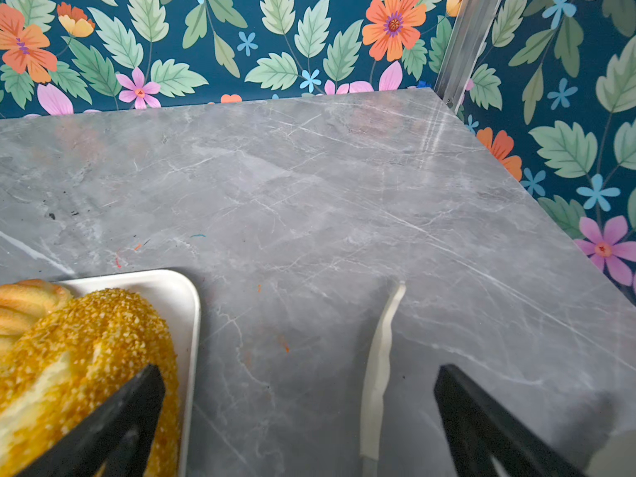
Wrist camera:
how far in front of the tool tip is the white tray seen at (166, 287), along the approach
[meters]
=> 0.098
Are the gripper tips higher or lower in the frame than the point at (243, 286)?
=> lower
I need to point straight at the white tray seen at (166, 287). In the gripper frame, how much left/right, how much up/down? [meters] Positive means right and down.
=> -0.091, 0.043
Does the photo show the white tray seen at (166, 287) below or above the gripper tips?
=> above
